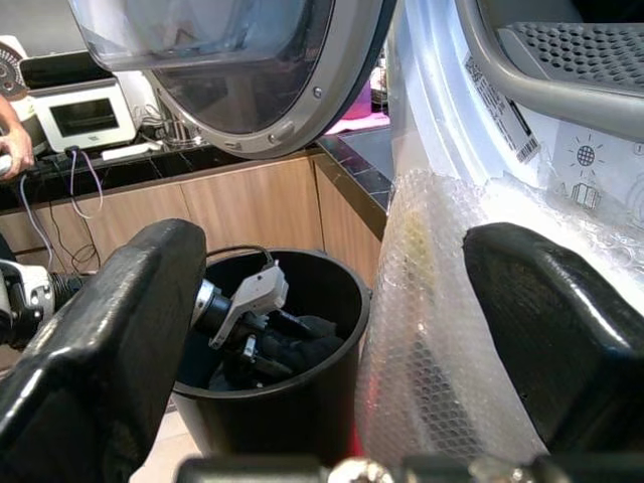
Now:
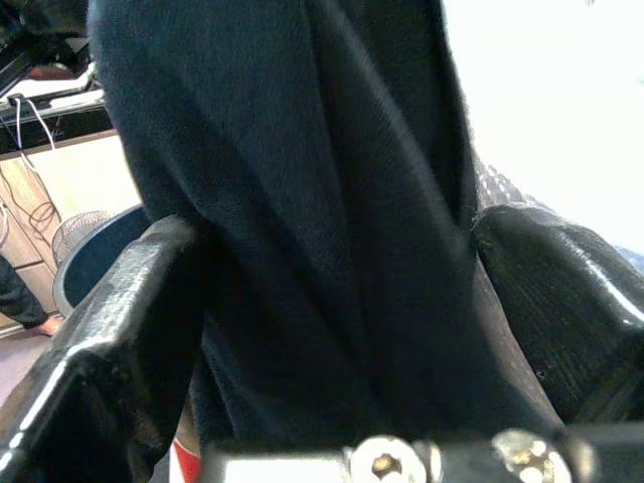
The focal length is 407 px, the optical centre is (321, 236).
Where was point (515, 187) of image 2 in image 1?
hidden
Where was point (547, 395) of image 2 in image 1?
on the gripper
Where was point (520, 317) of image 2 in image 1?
on the gripper
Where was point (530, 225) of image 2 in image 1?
on the gripper
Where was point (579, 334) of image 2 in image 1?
on the gripper
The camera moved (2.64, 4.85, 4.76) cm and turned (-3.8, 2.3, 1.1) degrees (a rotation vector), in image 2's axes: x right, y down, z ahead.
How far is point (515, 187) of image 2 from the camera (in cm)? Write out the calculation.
In image 1: hidden, so can't triangulate
Depth ≈ 15.1 cm
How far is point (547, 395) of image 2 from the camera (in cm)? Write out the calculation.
In image 1: it moves with the camera, so can't triangulate
Depth ≈ 7.3 cm
